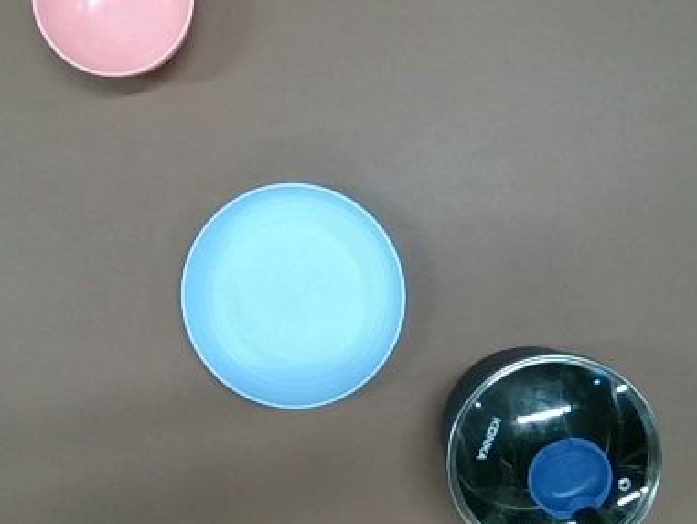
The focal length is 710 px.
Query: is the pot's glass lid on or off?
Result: The glass lid is on the pot.
Query: How far off is the point at [90, 457] from the blue plate located at [293, 295], in cm? Just the number.
Result: 24
Query: Let me know the depth of the point at [125, 354]. [cm] Just the number.
Result: 65
Query: i need the depth for the blue plate located at [293, 295]
[cm] Just the number.
Result: 64
Query: Please verify whether the lens is less than 100 cm from the point at [575, 125]. Write 1 for yes and 0 for no.
Result: 1
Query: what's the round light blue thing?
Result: It's a plate.
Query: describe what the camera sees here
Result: A blue plate sits on a plain grey-brown surface, with part of a pink bowl at the top left and a dark KONKA pot with a glass lid at the bottom right.
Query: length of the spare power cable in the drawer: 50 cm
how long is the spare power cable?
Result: The spare power cable is 50 cm long.
